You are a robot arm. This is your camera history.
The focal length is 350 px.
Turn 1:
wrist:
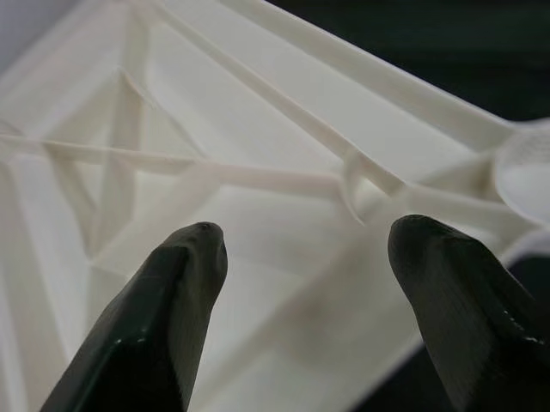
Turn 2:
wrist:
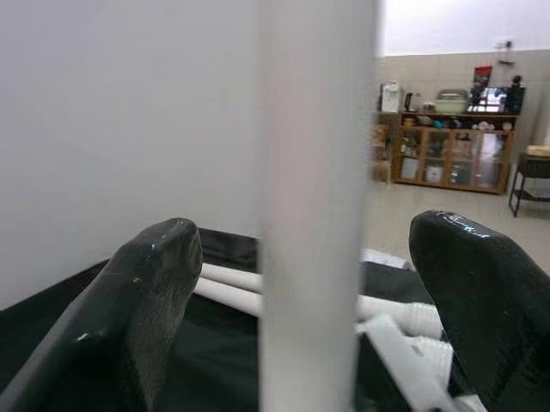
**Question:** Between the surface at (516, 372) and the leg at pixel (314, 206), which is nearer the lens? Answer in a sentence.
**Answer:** Between the surface at (516, 372) and the leg at pixel (314, 206), the nearer to the camera turns out to be the surface at (516, 372).

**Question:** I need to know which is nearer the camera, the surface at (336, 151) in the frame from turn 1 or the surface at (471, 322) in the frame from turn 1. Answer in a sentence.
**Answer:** Looking at the surface at (336, 151) in the frame from turn 1 and the surface at (471, 322) in the frame from turn 1, what sits nearer the lens is the surface at (471, 322) in the frame from turn 1.

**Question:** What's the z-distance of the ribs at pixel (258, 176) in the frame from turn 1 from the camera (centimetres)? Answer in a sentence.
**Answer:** The camera depth at the ribs at pixel (258, 176) in the frame from turn 1 is 20.4 cm.

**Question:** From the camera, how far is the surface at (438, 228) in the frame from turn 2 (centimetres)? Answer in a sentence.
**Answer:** The camera is separated from the surface at (438, 228) in the frame from turn 2 by 8.9 cm.

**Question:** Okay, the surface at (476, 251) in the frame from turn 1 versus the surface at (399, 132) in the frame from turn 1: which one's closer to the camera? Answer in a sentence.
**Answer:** Comparing the surface at (476, 251) in the frame from turn 1 with the surface at (399, 132) in the frame from turn 1, the nearer to the camera is the surface at (476, 251) in the frame from turn 1.

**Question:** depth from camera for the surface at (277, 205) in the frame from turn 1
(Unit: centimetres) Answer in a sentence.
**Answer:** The camera's distance to the surface at (277, 205) in the frame from turn 1 comes out to 19.3 cm.

